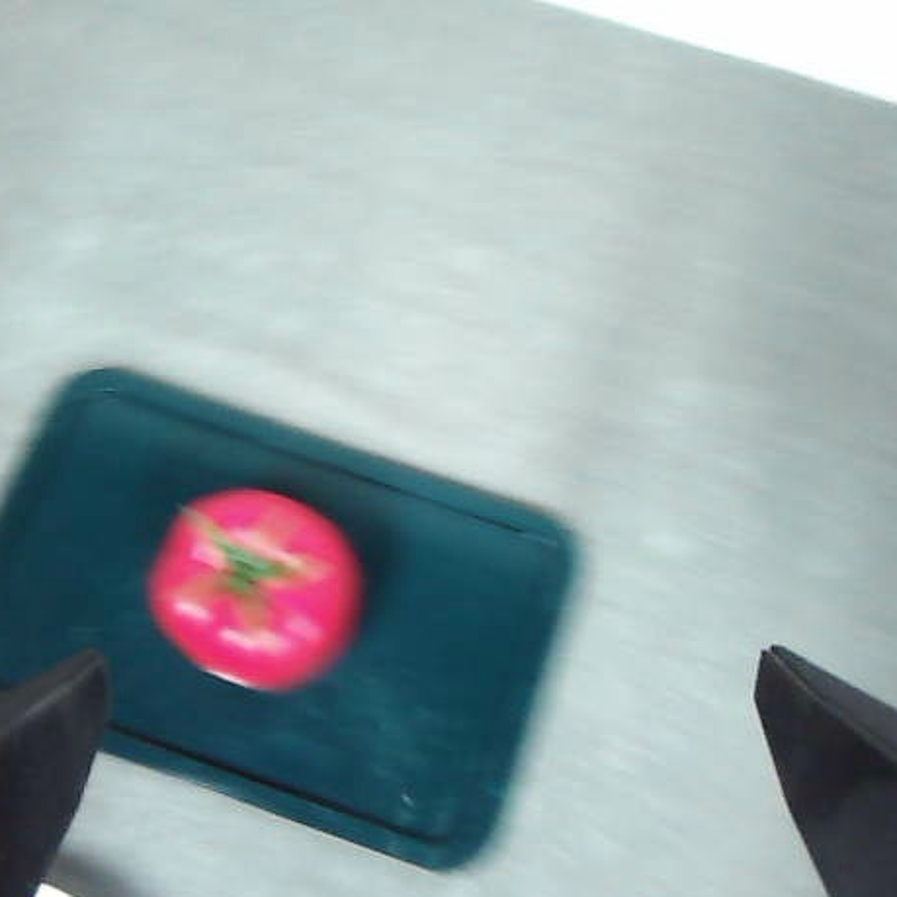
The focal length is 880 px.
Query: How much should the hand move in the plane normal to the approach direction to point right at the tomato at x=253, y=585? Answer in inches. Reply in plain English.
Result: In the tool frame, pointing the fingers straight at the tomato at x=253, y=585 calls for a shift of 2.7 inches to the left and 3.7 inches down.
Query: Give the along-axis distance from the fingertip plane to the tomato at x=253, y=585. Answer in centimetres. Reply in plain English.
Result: The approach depth from the fingertips to the tomato at x=253, y=585 is about 19.6 centimetres.
